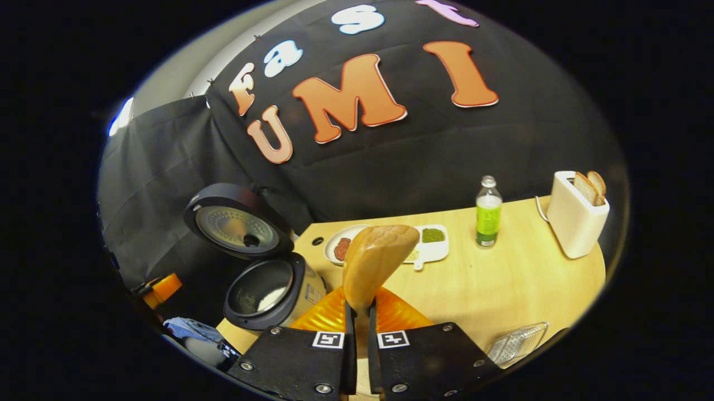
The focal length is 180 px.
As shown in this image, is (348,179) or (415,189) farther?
(348,179)

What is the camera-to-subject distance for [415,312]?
3.41 inches

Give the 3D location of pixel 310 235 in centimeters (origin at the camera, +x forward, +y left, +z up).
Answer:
(82.3, 22.4, -16.6)

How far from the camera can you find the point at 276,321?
20.7cm

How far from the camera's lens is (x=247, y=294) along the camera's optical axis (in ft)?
1.125

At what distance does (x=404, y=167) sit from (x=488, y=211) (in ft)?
1.146

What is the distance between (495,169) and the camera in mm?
457

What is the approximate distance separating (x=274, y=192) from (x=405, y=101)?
0.829 metres

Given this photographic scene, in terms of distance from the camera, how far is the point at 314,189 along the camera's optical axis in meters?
0.814

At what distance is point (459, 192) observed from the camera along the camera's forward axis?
1.843ft

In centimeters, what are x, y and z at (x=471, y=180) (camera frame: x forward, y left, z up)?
(51.9, -38.4, 9.4)

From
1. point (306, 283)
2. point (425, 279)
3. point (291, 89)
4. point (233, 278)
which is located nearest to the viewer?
point (306, 283)

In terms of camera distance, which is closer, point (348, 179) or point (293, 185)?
point (348, 179)

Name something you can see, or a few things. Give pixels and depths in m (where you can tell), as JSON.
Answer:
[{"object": "small plate", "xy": [331, 249], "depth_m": 0.618}, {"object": "metal mesh chopstick holder", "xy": [516, 342]}, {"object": "green bottle", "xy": [488, 215], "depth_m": 0.315}, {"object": "white toaster", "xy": [574, 215]}, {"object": "wooden table", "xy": [501, 284]}, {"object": "wooden spoon", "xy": [376, 261], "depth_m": 0.085}]

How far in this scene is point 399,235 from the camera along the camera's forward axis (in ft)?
0.288

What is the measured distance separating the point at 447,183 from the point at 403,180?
16.0 cm

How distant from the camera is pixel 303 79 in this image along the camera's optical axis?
19.66 inches

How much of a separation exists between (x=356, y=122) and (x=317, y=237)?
565 millimetres
